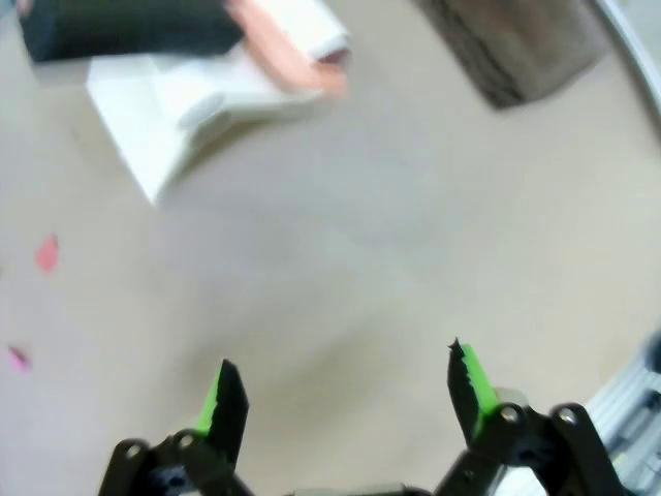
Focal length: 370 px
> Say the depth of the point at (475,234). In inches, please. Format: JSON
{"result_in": 9.9}
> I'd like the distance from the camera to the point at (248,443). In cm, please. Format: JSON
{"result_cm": 23.6}
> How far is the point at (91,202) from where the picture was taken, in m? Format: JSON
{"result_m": 0.206}
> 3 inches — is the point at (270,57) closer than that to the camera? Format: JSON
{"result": false}
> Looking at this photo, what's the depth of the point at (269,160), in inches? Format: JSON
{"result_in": 8.8}
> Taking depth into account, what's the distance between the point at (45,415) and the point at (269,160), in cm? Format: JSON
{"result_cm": 25.4}
